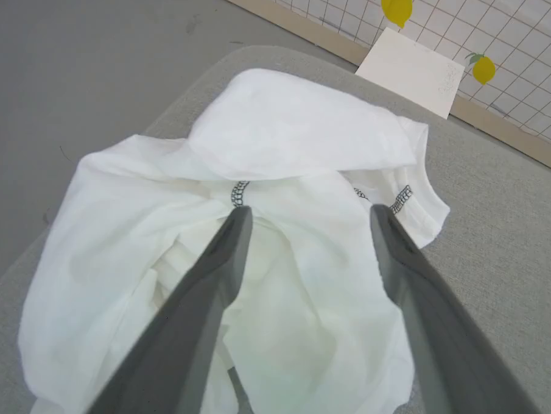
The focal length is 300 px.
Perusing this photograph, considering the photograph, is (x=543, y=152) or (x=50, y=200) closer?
(x=50, y=200)

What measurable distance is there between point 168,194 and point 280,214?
0.06 meters

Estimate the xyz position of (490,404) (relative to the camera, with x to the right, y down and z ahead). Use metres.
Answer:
(0.039, 0.036, 0.051)

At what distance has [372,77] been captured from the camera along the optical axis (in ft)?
2.06

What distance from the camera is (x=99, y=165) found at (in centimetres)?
16.8

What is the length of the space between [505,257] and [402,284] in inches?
8.85

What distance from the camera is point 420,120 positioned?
308 mm

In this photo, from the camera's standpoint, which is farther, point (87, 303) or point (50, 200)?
point (50, 200)

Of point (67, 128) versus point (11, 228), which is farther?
point (67, 128)

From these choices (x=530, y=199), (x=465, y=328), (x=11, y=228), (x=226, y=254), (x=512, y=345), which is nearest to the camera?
(x=465, y=328)

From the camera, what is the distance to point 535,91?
63.2 centimetres

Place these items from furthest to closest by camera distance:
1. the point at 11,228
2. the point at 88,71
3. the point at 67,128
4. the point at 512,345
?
the point at 88,71
the point at 67,128
the point at 11,228
the point at 512,345

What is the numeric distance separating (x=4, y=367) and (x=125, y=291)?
0.417ft

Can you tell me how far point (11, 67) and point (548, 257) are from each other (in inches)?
44.84

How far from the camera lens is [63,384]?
0.458 ft

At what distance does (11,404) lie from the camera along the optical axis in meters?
0.19

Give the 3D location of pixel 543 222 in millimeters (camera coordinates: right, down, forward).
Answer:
(257, 16, 261)

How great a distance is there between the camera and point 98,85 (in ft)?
2.53

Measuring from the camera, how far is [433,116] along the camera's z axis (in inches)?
12.33

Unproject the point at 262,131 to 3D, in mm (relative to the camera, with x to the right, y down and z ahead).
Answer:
(-7, -41, 161)

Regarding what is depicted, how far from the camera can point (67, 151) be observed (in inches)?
27.30

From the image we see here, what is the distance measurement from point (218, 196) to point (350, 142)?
81 mm

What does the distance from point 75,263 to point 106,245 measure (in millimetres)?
16
